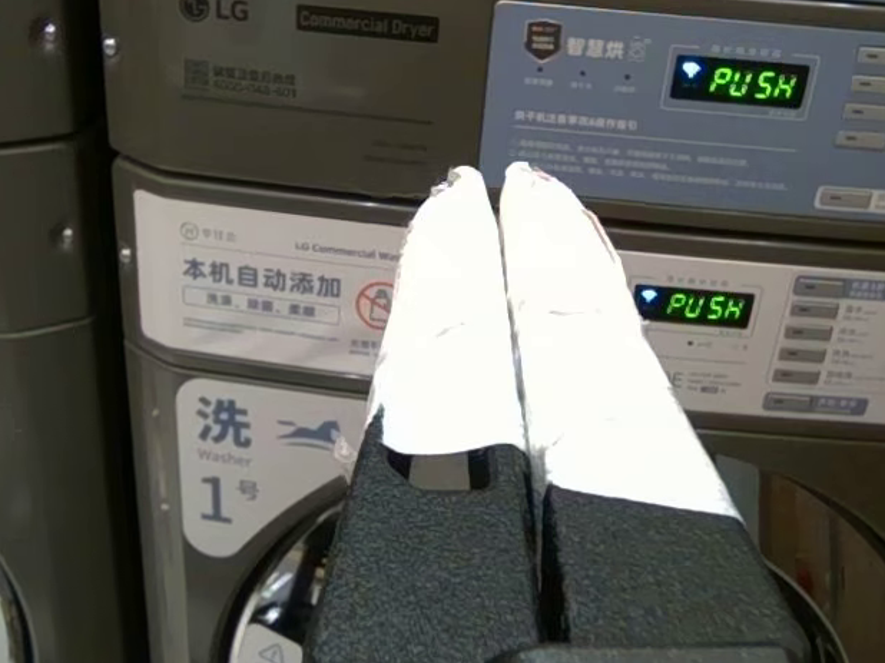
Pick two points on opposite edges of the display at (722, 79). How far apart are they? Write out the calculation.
Physical size ≈ 7.1 cm
Edges: (672, 75), (807, 88)
Apparent size = sqrt((807 - 672)^2 + (88 - 75)^2) = 136 px
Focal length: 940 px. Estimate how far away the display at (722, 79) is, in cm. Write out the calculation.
Depth = focal length * physical size / apparent size = 940 * 7.1 / 136 = 49.1 cm
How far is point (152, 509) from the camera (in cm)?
67.8
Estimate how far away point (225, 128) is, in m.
0.535
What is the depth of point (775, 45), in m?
0.479
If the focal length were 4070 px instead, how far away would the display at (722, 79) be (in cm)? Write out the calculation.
Depth = focal length * physical size / apparent size = 4070 * 7.1 / 136 = 212.5 cm
